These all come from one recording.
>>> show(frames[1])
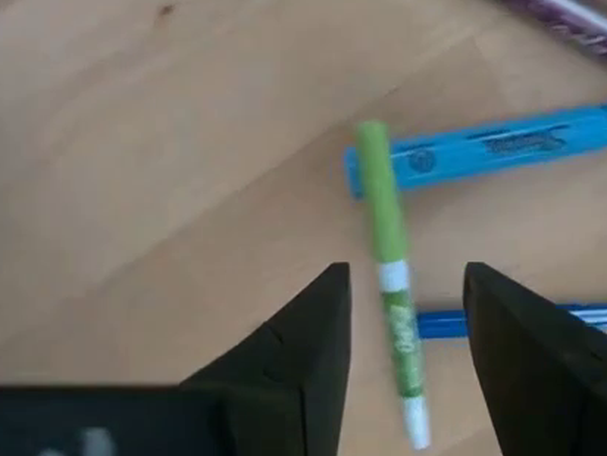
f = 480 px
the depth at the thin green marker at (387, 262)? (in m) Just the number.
0.163
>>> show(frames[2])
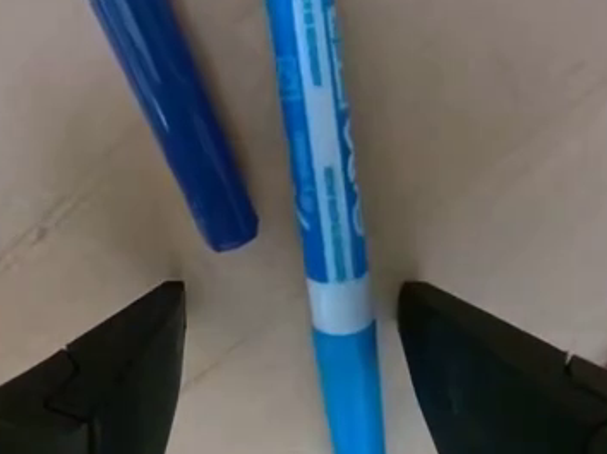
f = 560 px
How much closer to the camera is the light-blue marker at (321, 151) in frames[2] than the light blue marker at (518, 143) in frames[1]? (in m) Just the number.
0.075
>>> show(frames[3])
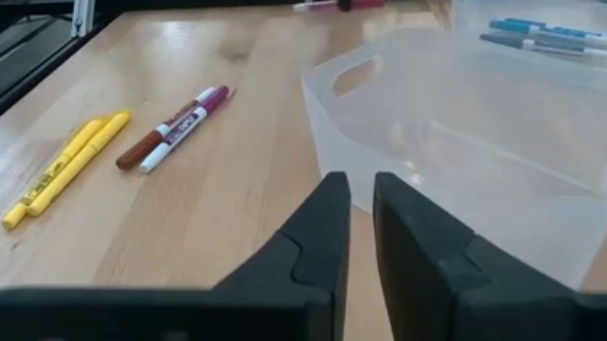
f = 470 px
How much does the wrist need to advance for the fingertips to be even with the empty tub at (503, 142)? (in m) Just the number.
0.245
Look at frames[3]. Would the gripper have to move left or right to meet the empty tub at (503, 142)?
right
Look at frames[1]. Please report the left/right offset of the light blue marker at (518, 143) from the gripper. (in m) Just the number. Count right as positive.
+0.045
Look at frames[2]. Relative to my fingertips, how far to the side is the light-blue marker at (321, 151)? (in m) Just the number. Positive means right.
+0.005
